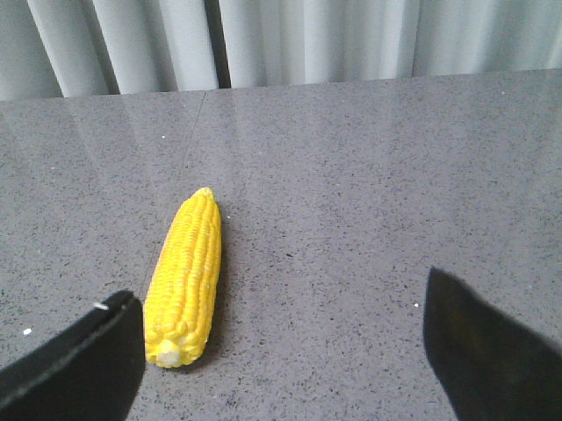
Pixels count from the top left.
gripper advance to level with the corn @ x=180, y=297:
148 mm.
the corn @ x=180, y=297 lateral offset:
Left 69 mm.
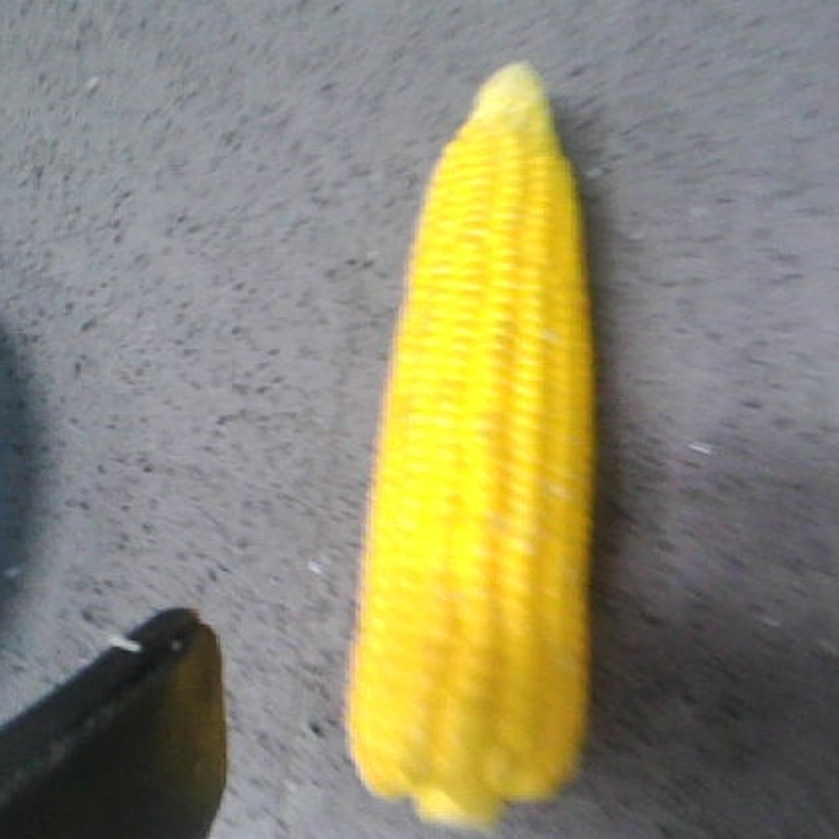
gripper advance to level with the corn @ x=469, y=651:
59 mm.
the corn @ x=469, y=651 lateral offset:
Left 14 mm.
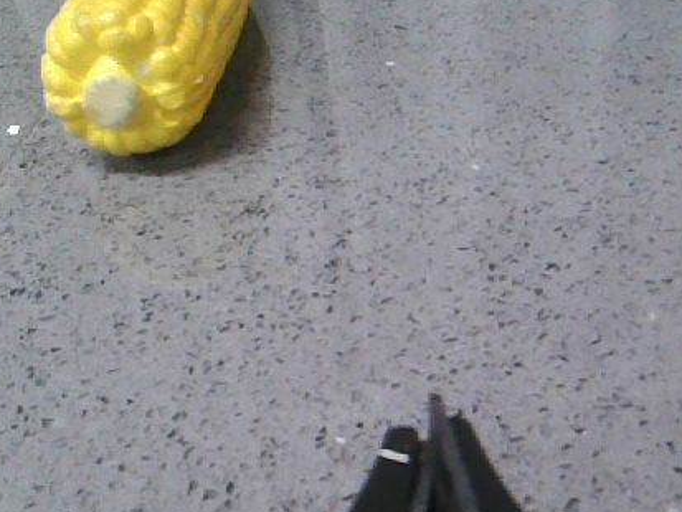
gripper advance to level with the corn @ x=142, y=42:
137 mm.
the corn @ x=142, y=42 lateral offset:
Left 81 mm.
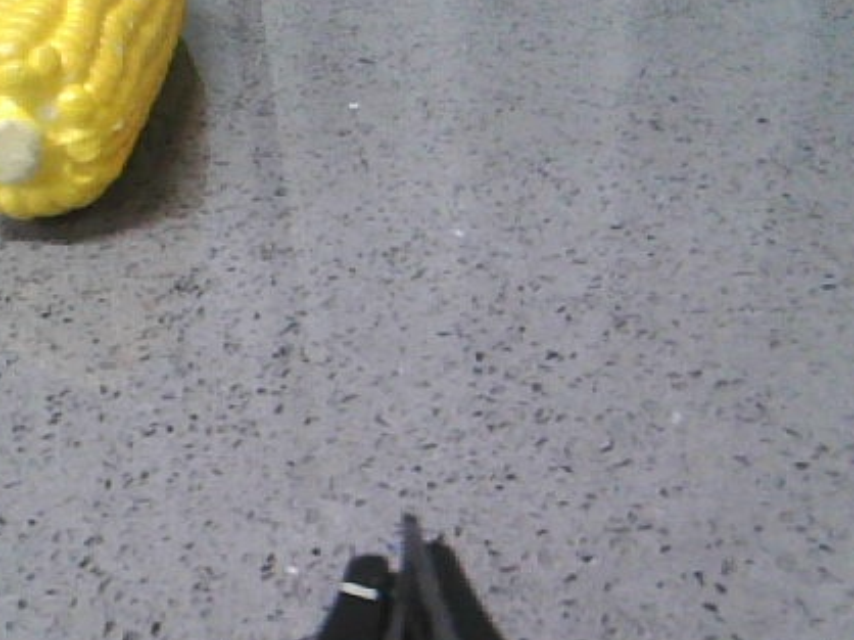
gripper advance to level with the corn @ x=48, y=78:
137 mm.
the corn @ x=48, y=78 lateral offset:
Left 81 mm.
